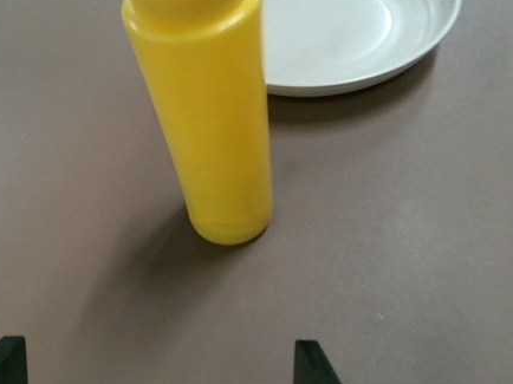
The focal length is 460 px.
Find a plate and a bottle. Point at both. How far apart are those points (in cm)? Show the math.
Plate: pixel (361, 4), depth ~ 33.6 cm
Bottle: pixel (193, 4), depth ~ 13.3 cm
Difference in the image plane ~ 14.7 cm
Depth difference = 33.6 - 13.3 = 20.3 cm
Total distance = sqrt(difference in the image plane**2 + depth difference**2) = sqrt(14.7**2 + 20.3**2) = 25.1 cm
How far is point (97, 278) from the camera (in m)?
0.239
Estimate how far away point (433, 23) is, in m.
0.301
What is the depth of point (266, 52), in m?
0.319
